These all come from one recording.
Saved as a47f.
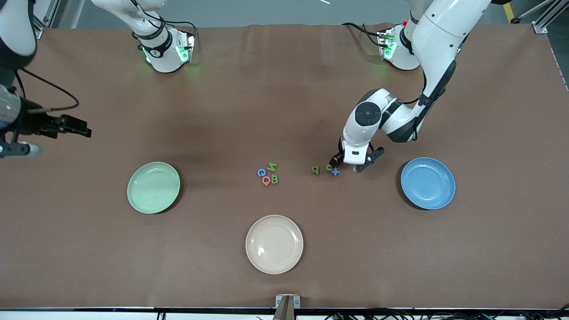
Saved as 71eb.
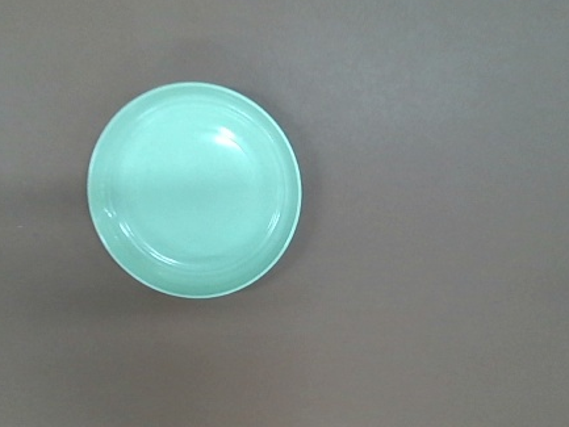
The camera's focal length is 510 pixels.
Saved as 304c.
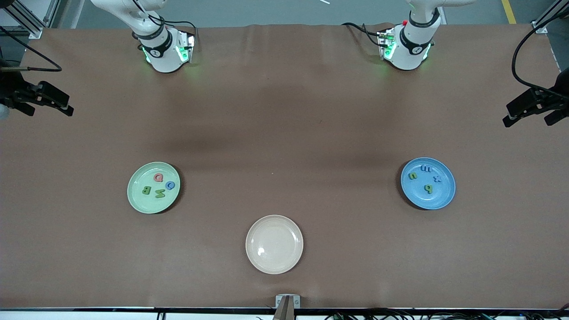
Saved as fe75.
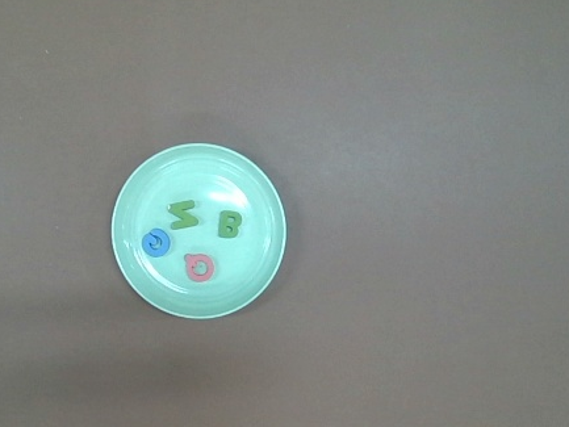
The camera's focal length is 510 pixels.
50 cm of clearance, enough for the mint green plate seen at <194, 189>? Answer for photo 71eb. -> yes
